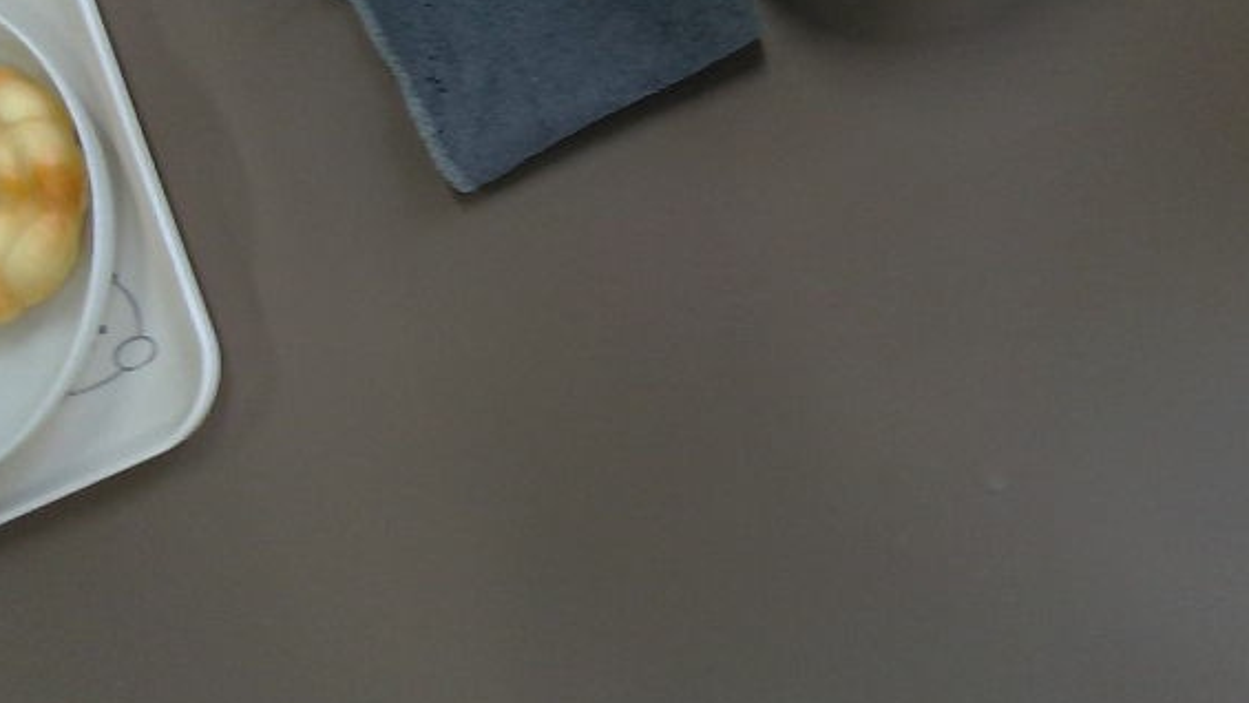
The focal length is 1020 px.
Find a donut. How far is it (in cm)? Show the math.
Location: (18, 250)
Opposite edges: (23, 74), (23, 312)
Apparent span = 312 - 74 = 238 px
True span ≈ 9.1 cm
Depth = focal length × true span / apparent span = 1020 × 9.1 / 238 = 39.0 cm
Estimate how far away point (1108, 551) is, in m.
0.324
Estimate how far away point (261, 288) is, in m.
0.386
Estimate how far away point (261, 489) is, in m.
0.384
